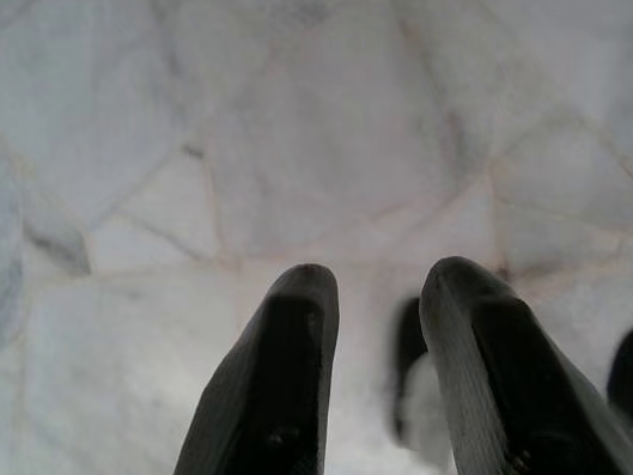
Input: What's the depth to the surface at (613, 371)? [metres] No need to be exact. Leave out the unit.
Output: 0.59
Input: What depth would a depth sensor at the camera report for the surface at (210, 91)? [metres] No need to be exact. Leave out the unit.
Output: 0.66
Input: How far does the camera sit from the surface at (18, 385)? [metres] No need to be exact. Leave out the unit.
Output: 0.68
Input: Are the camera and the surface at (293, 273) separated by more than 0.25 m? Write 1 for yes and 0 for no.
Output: 0
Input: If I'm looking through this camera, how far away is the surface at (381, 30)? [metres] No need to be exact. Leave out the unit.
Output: 0.64
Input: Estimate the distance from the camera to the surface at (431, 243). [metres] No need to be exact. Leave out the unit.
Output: 0.62
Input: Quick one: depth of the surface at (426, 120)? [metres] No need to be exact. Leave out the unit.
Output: 0.63
